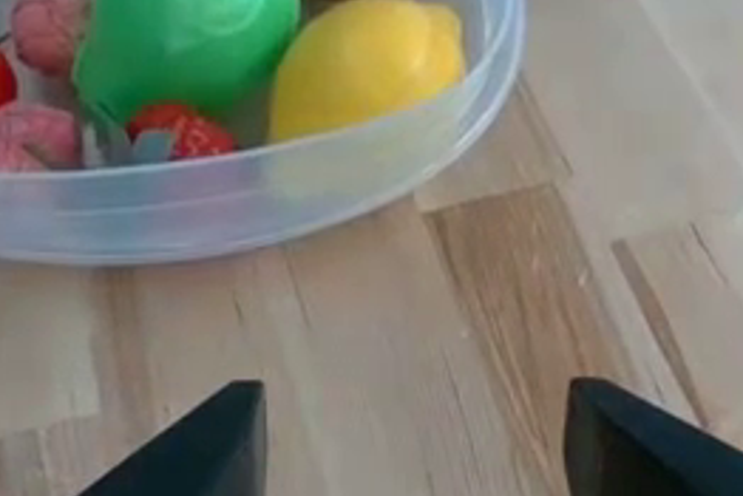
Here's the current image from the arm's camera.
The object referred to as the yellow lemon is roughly 0.044 metres long.
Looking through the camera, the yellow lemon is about 0.207 metres away.
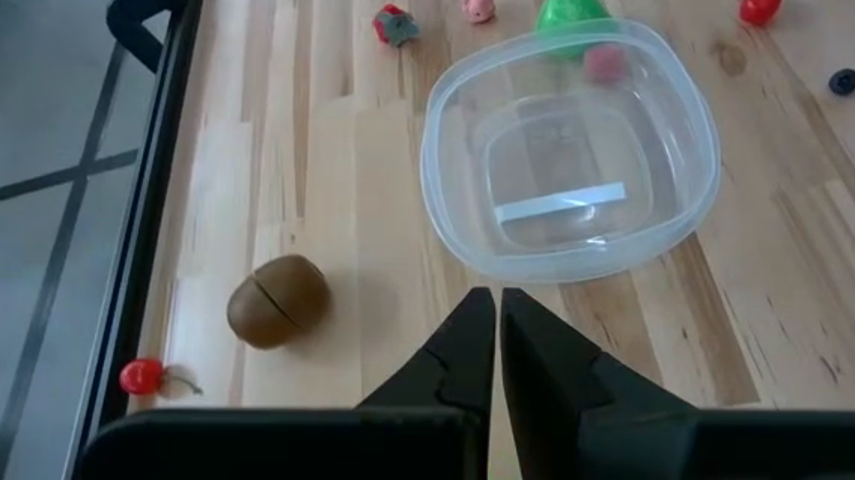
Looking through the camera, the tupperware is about 0.344 metres away.
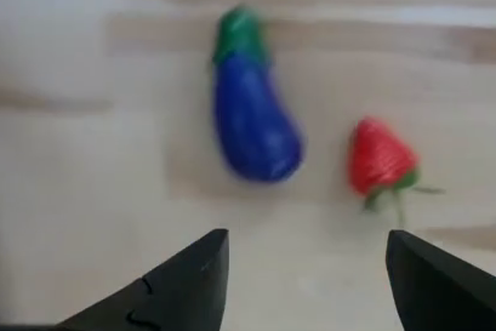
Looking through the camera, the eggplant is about 0.163 metres away.
